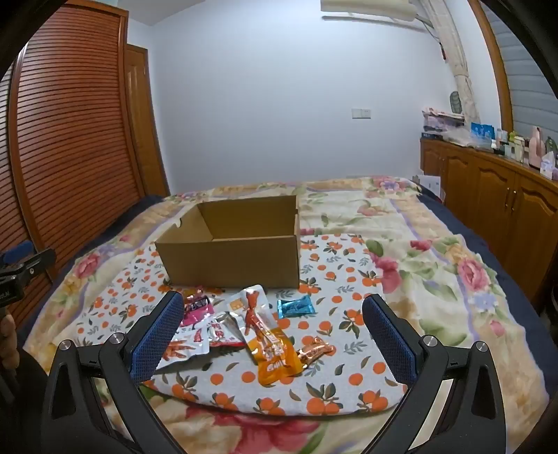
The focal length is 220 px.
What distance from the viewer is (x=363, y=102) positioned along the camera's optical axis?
1498 mm

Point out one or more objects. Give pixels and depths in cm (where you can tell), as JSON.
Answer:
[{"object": "orange packet", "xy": [276, 356], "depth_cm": 27.1}, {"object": "blue packet", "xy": [295, 306], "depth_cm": 36.8}, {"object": "small copper packet", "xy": [316, 349], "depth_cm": 28.5}, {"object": "floral bedspread", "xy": [436, 265], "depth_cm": 42.9}, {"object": "wooden cabinet", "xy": [495, 196]}]

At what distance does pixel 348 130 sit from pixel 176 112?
5.369 feet

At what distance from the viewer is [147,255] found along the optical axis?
62.1cm

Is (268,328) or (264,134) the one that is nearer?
(268,328)

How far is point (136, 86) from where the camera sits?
4.504 feet

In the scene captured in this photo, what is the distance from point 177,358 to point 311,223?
603mm

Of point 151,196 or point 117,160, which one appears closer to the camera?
point 117,160

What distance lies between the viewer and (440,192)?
4.372ft

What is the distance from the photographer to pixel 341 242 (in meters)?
0.56

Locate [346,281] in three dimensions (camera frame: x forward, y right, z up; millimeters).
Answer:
(429, 155, -105)

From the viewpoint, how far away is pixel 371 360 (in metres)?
0.26

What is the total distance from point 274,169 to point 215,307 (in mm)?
1666

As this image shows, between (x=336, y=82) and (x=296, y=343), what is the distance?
1.91 m

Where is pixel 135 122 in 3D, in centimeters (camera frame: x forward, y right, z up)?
(149.0, -126.2, 99.8)

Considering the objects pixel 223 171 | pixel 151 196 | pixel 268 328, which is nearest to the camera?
pixel 268 328

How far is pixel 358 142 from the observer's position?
5.485ft

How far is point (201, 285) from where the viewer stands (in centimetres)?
45.9
